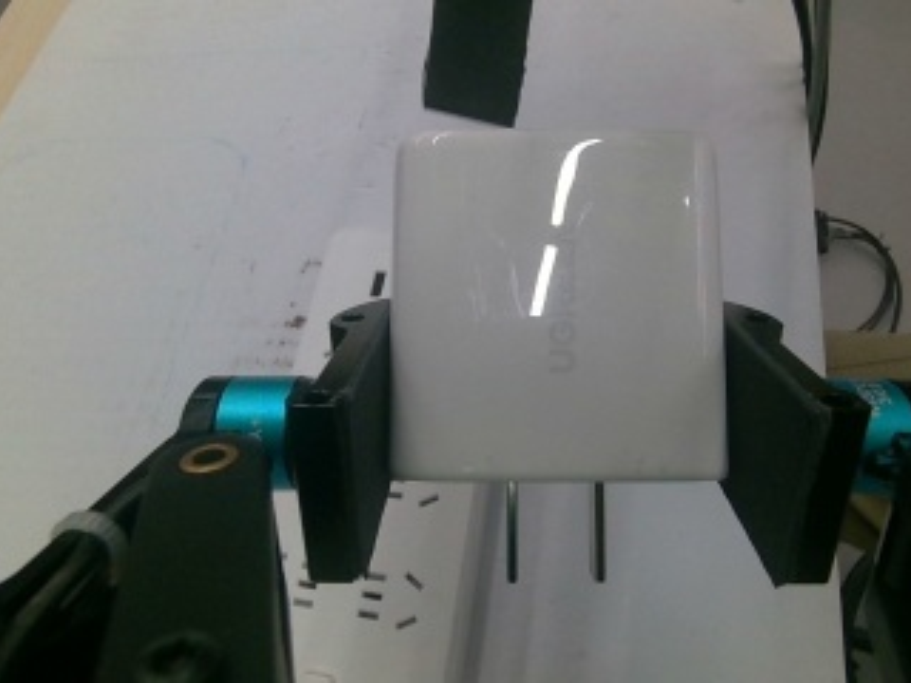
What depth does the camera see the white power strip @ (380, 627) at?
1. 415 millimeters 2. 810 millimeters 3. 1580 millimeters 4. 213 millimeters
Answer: 4
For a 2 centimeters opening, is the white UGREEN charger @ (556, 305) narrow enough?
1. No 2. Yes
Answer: 1
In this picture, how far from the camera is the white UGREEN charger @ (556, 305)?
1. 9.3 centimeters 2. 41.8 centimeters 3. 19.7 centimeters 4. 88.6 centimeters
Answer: 1
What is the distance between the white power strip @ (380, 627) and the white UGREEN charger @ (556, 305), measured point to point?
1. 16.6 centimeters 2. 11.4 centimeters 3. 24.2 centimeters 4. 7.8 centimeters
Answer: 1
